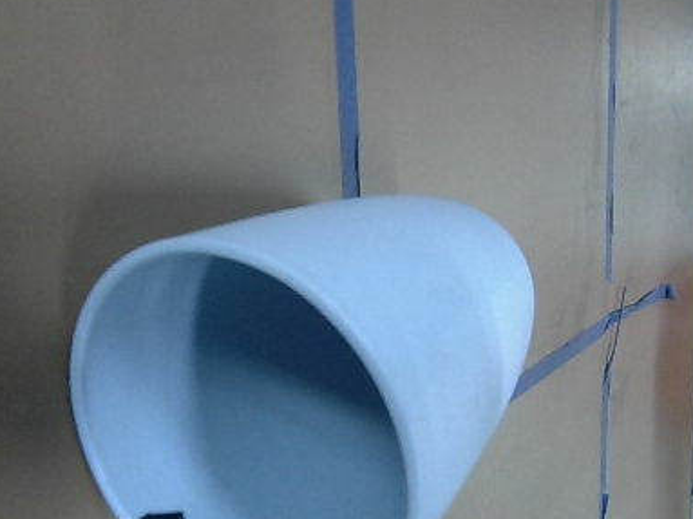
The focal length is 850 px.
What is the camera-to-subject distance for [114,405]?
181 millimetres

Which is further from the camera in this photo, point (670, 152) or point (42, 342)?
point (670, 152)

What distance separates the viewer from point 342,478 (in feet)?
0.665

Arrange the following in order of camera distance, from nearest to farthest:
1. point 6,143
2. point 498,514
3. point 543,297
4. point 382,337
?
point 382,337, point 6,143, point 498,514, point 543,297

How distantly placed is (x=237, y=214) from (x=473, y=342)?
2.95 inches

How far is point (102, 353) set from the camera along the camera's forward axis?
175 millimetres

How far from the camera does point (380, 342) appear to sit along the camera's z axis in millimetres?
142

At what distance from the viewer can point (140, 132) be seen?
190mm

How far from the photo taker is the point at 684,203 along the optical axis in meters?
0.592

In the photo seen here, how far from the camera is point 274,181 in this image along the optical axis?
22.7 cm

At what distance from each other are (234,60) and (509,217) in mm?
170

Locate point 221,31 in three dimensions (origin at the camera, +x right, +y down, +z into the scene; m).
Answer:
(-0.030, -0.054, 0.208)

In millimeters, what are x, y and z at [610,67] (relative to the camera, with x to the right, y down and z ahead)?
(137, -99, 441)

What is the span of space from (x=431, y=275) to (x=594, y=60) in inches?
11.34

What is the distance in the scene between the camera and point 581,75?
40.7 cm

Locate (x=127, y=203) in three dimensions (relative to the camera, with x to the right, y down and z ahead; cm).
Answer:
(-4.8, -1.2, 18.8)

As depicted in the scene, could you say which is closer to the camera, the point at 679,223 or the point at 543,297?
the point at 543,297

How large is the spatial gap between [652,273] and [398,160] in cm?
31.6

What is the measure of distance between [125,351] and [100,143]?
44 millimetres

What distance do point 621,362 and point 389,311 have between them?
383 mm

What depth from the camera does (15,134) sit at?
0.165m

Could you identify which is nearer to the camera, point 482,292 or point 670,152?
point 482,292

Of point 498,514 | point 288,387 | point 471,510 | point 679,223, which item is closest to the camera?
point 288,387
